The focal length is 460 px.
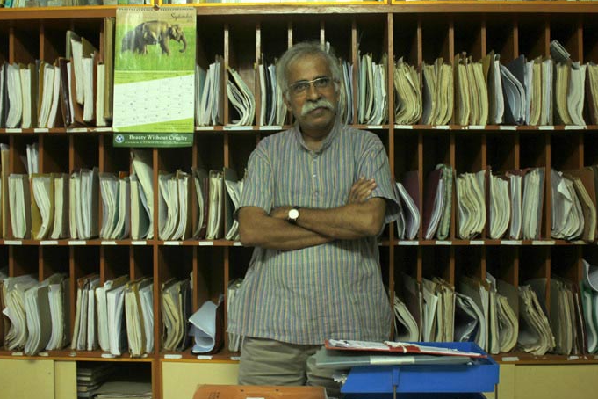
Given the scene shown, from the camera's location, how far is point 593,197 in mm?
2107

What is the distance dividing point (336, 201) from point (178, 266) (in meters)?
1.22

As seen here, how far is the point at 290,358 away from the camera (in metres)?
1.68

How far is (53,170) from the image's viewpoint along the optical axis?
2431mm

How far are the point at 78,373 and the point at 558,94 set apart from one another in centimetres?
268

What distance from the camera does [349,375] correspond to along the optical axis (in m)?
0.92

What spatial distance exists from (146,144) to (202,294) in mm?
815

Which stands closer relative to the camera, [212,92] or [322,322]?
[322,322]

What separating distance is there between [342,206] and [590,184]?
1245 millimetres

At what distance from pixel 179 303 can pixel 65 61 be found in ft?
4.25

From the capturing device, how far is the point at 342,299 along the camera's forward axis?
1.68 metres

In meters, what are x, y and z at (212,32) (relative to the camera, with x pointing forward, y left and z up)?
(2.46, 0.46, 0.89)

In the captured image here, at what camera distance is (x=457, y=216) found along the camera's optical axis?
86.3 inches

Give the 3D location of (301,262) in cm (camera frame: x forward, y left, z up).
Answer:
(169, -1, -23)

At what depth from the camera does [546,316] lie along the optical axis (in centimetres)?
217

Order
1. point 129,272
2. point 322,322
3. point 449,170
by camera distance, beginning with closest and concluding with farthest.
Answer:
point 322,322, point 449,170, point 129,272

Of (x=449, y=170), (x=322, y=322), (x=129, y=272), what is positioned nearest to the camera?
(x=322, y=322)

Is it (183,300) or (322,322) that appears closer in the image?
(322,322)

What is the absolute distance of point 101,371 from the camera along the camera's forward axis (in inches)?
93.8

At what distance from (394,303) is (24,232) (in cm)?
182

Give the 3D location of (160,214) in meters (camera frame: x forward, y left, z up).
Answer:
(2.21, 0.66, -0.07)

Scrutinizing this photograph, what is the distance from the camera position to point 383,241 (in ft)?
7.09

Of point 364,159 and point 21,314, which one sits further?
point 21,314
